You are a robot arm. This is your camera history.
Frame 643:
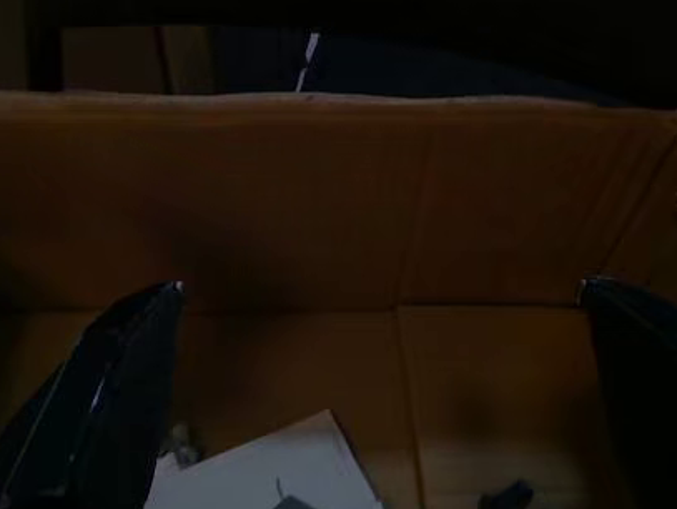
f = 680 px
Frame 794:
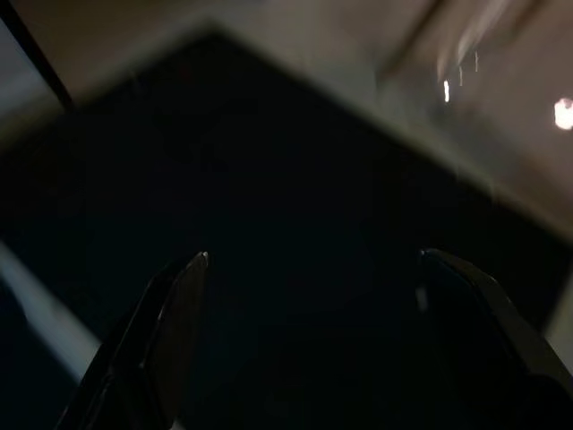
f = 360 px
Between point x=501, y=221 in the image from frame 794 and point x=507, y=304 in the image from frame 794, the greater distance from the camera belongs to point x=501, y=221 in the image from frame 794.
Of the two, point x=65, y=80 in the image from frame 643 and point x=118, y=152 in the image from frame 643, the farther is point x=65, y=80 in the image from frame 643.
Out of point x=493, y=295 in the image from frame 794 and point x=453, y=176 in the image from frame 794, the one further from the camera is point x=453, y=176 in the image from frame 794.
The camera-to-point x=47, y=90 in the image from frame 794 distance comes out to 0.913 m.
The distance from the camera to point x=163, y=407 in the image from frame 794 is 0.075 m.
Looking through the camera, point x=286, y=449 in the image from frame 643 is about 0.377 m away.
